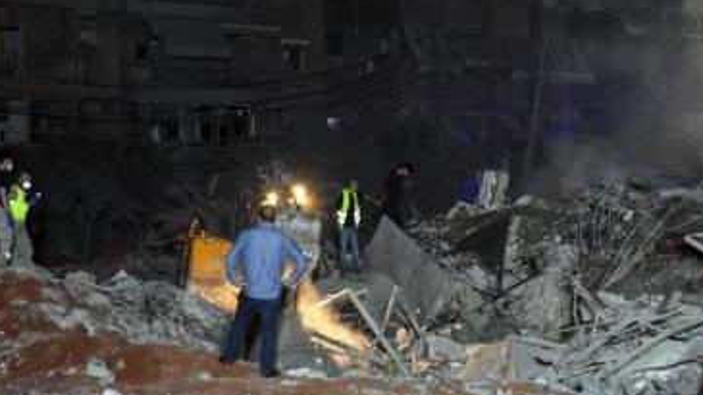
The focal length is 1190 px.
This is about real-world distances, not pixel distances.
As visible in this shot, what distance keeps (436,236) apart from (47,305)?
11015 millimetres

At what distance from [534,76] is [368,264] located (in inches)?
1185

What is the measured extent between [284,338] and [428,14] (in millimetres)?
32583

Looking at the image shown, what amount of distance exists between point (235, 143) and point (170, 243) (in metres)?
12.5

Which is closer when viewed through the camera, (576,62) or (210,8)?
(210,8)

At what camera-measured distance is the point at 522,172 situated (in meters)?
38.7

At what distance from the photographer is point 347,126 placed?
132 feet

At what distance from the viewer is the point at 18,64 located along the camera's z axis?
113ft

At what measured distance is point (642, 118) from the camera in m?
52.3

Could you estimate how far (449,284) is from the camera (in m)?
18.3

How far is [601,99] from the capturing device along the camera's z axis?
50.4 m

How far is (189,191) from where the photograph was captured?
105 feet

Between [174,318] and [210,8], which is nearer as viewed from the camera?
[174,318]

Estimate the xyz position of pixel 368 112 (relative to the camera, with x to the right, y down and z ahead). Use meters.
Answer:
(0.62, -3.00, 42.20)

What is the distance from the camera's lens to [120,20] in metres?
36.7

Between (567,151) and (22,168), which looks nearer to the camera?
(22,168)

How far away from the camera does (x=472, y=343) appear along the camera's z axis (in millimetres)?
17007

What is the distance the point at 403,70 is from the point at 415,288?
85.8ft

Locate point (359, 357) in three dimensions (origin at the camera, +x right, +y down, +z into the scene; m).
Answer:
(0.09, 1.91, 14.19)

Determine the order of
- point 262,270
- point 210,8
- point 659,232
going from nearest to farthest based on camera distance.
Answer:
point 262,270, point 659,232, point 210,8

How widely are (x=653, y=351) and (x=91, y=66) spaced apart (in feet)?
84.4

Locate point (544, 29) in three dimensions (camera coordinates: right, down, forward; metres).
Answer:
(8.01, -6.97, 49.54)

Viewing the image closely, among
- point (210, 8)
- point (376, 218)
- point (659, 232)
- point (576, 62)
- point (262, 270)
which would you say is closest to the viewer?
point (262, 270)
